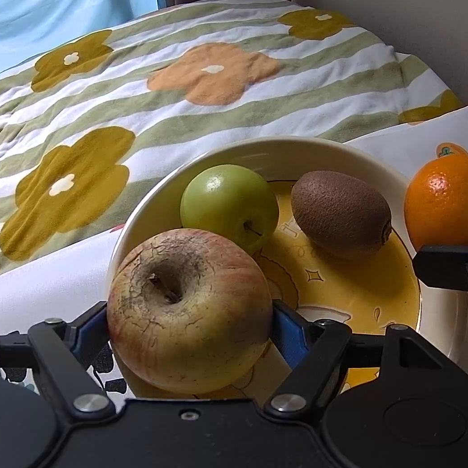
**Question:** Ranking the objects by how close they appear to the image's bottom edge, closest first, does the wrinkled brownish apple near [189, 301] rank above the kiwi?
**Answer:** yes

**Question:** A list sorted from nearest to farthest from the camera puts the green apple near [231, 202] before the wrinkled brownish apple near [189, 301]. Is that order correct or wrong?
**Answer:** wrong

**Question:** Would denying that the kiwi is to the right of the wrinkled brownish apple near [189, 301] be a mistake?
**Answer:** yes

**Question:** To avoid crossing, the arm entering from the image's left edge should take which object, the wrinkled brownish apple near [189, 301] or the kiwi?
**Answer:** the wrinkled brownish apple

